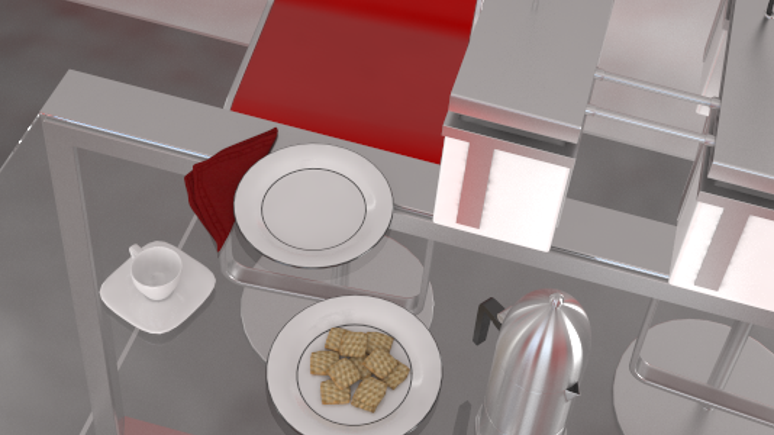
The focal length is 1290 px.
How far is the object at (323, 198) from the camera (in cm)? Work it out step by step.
Endpoints: (234, 205), (393, 205)
Real size ≈ 21.8 cm
Apparent size = 393 − 234 = 159 px
Distance from the camera = focal length × real size ÷ apparent size = 1290 × 21.8 ÷ 159 = 176.9 cm
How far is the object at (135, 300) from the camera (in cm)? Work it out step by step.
Endpoints: (186, 253), (126, 322)
Real size ≈ 11.6 cm
Apparent size = √((186 − 126)² + (322 − 253)²) = 91 px
Distance from the camera = focal length × real size ÷ apparent size = 1290 × 11.6 ÷ 91 = 164.4 cm
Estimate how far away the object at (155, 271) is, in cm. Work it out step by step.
Endpoints: (157, 241), (157, 301)
Real size ≈ 7.5 cm
Apparent size = 301 − 241 = 60 px
Distance from the camera = focal length × real size ÷ apparent size = 1290 × 7.5 ÷ 60 = 161.2 cm
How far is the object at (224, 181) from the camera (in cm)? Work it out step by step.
Endpoints: (276, 129), (216, 251)
Real size ≈ 18.8 cm
Apparent size = √((276 − 216)² + (251 − 129)²) = 136 px
Distance from the camera = focal length × real size ÷ apparent size = 1290 × 18.8 ÷ 136 = 178.3 cm
